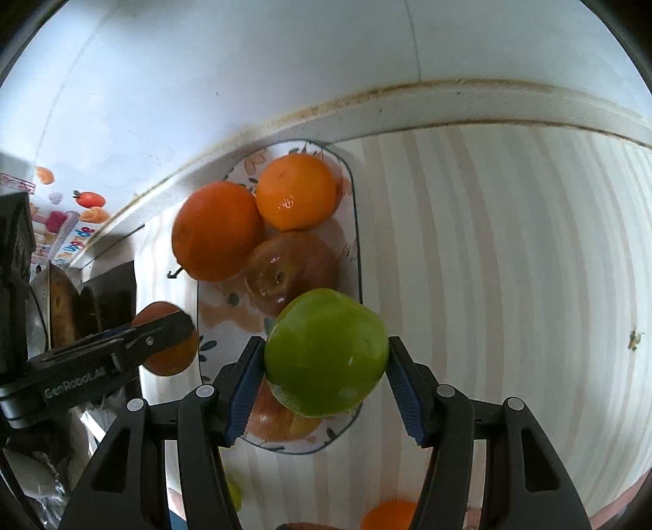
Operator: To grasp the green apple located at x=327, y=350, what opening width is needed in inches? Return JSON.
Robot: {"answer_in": 2.0}
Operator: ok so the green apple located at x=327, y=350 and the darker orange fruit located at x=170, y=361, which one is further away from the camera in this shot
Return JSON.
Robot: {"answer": "darker orange fruit"}
